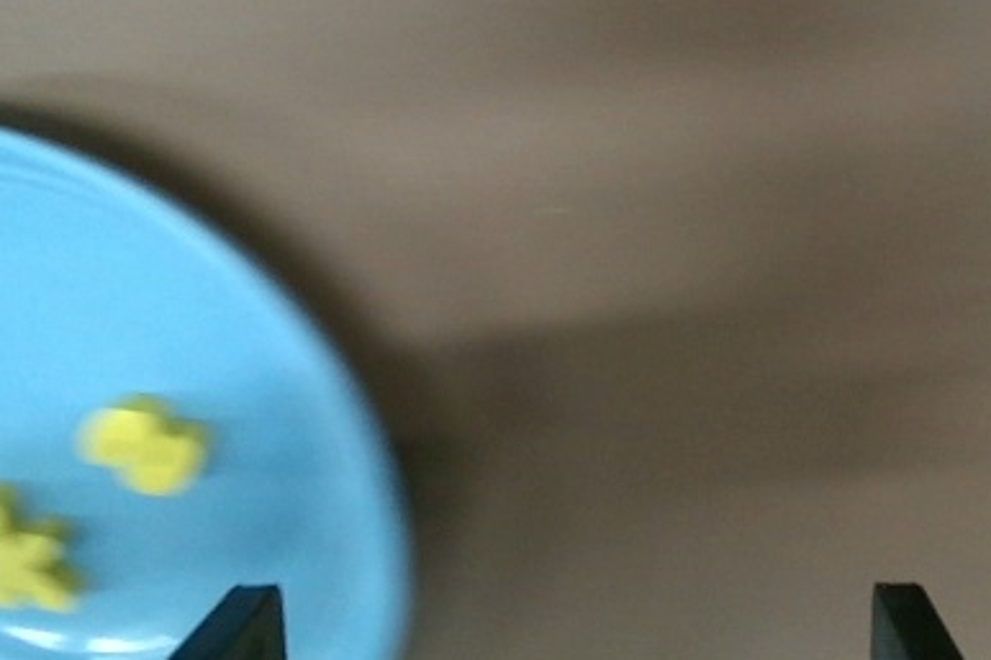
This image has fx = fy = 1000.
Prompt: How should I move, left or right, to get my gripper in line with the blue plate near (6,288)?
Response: Left

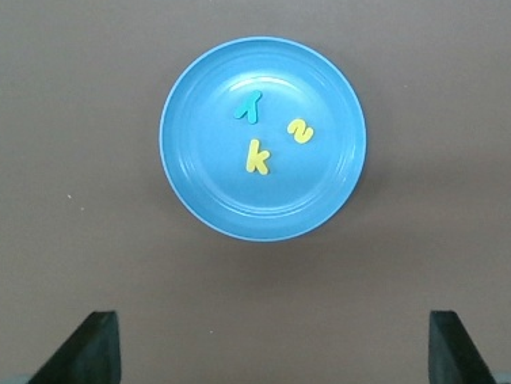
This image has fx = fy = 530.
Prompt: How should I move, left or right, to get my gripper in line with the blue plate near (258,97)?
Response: Left

